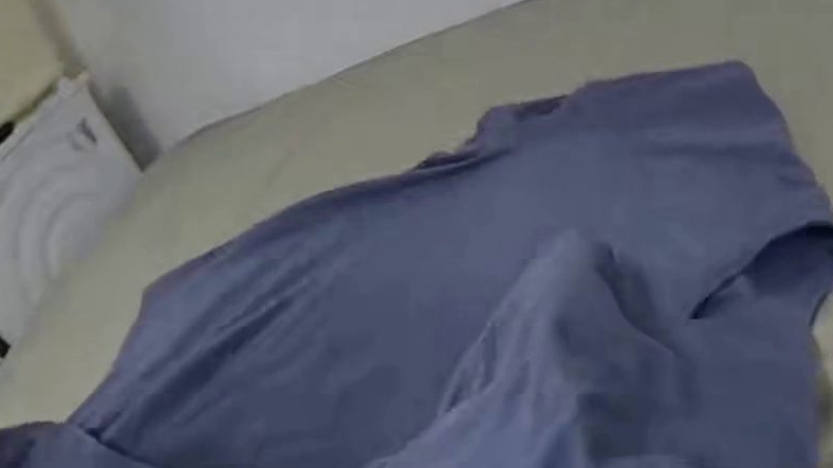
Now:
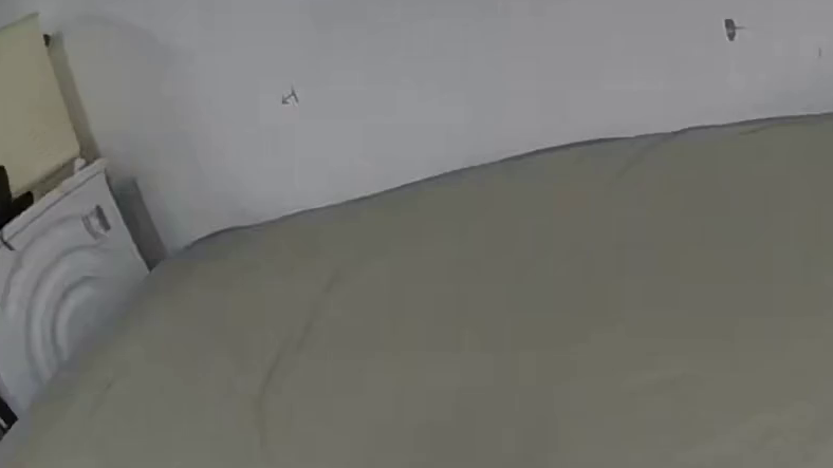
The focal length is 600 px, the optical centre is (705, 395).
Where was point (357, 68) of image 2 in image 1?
out of view
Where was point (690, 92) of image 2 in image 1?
out of view
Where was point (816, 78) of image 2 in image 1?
out of view
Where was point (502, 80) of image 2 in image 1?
out of view
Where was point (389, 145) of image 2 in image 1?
[378, 9]
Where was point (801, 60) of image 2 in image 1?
out of view
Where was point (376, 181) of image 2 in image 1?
[369, 50]
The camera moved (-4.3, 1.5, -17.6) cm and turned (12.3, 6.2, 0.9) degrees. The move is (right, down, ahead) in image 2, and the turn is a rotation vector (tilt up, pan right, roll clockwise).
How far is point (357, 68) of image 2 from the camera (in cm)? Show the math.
Same point in image 1: out of view, so can't triangulate
Estimated depth: about 100.4 cm
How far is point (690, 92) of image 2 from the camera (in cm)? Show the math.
Same point in image 1: out of view, so can't triangulate
Estimated depth: about 110.2 cm
